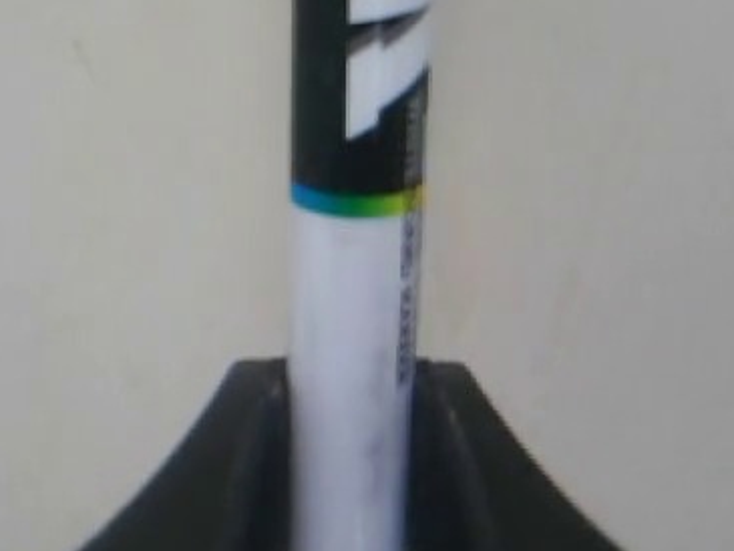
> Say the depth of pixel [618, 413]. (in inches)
5.4 in.
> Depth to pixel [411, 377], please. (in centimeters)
10.5 cm.
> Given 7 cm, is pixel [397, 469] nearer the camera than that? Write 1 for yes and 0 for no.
0
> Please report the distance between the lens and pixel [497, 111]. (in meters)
0.128 m.
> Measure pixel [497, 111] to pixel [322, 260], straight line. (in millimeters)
42 mm.
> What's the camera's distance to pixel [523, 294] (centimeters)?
13.7 cm.
